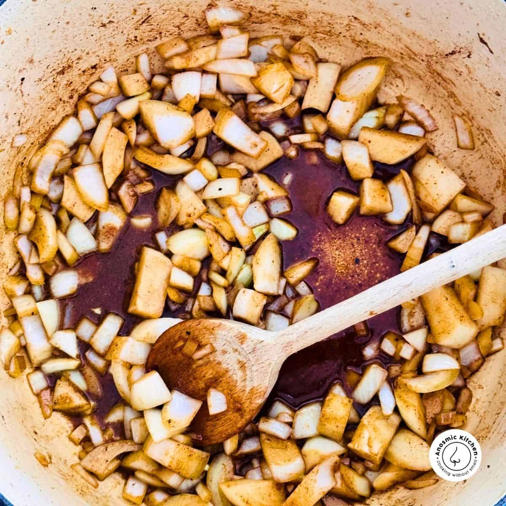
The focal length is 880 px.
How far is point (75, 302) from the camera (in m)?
0.46
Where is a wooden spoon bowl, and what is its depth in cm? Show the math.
Position in the image: (214, 372)
Edge pixels: (180, 322), (248, 422)
Apparent size = sqrt((248 - 180)^2 + (422 - 322)^2) = 121 px
True size ≈ 6.1 cm
Distance = focal length * true size / apparent size = 880 * 6.1 / 121 = 44.4 cm
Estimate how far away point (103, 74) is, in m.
0.46
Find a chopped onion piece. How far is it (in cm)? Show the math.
Position in the image: (438, 362)
Edge pixels: (423, 362), (458, 362)
Apparent size = 458 - 423 = 35 px
True size ≈ 1.8 cm
Distance = focal length * true size / apparent size = 880 * 1.8 / 35 = 45.3 cm
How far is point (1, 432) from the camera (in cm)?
42.6
